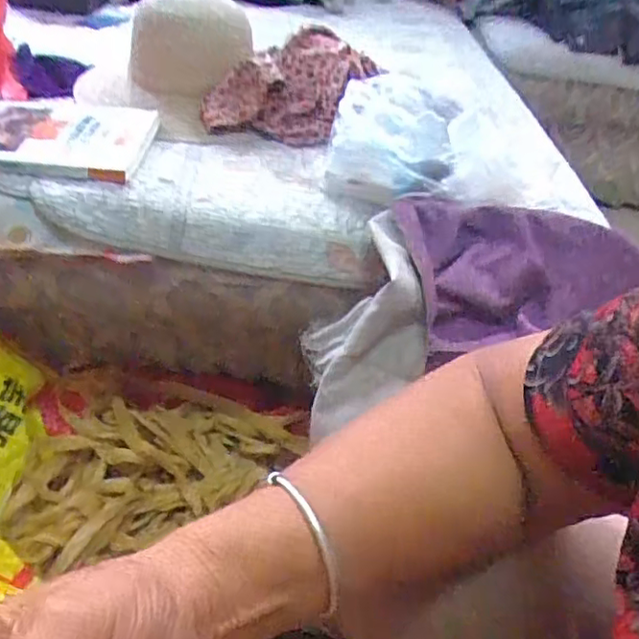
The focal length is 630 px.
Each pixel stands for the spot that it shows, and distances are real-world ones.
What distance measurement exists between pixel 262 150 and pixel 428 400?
58.5cm

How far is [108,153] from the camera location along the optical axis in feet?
2.460

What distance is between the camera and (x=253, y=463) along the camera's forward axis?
2.865 ft

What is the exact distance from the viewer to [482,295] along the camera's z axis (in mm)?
670

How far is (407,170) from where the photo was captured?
27.61 inches

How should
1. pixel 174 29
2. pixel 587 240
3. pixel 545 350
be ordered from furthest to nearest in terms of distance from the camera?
pixel 174 29, pixel 587 240, pixel 545 350

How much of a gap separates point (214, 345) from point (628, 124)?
125.1 centimetres

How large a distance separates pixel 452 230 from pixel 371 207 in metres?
0.103

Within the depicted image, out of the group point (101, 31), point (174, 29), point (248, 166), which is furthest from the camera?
point (101, 31)

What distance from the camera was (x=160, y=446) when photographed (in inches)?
33.32

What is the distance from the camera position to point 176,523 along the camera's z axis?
0.865 metres

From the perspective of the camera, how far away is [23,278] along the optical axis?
2.427 ft

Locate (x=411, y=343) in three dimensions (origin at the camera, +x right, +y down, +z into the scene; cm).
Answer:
(9.4, 2.5, 64.1)

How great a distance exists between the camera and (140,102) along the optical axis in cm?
95.3

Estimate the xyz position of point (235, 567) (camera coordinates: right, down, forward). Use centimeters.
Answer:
(-3.2, 9.4, 23.8)

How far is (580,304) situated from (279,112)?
48.1 cm

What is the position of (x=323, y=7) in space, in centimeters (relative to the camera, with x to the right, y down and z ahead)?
(1.1, -81.9, 164.4)

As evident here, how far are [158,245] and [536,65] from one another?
3.846ft

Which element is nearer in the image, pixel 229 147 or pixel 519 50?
pixel 229 147

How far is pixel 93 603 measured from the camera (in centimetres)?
19.0

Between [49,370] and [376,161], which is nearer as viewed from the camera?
[376,161]

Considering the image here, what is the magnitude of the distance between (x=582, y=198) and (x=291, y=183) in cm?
37.8

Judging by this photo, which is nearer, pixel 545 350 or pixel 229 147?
pixel 545 350
